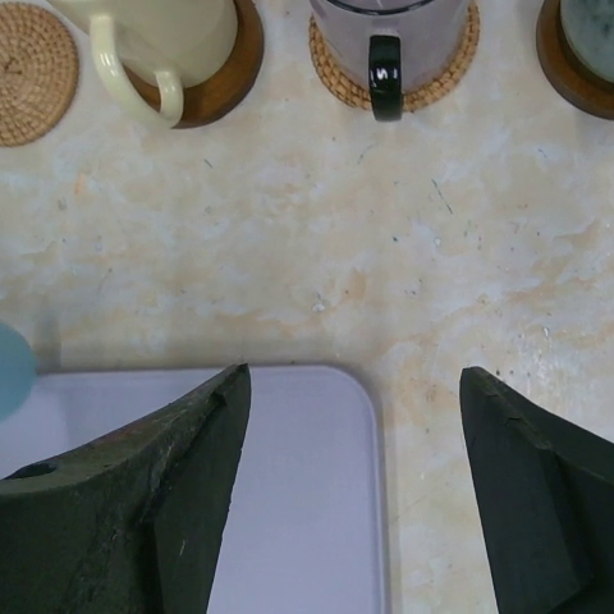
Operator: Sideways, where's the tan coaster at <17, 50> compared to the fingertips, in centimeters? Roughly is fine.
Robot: The side offset from the fingertips to the tan coaster at <17, 50> works out to 23 cm left.
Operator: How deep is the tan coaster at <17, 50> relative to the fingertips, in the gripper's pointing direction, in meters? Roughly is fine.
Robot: Along the tool axis, the tan coaster at <17, 50> sits beyond the tool tip by 0.27 m.
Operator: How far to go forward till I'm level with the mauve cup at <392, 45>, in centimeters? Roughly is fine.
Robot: Along the tool axis, the mauve cup at <392, 45> sits beyond the tool tip by 16 cm.
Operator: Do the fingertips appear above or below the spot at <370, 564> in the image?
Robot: In the image, the fingertips are above the spot at <370, 564>.
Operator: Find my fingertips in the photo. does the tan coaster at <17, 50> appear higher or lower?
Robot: In the photo, the tan coaster at <17, 50> appears higher than the fingertips.
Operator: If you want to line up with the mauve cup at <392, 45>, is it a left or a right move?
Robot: In the photo, the mauve cup at <392, 45> is found to the right of the gripper.
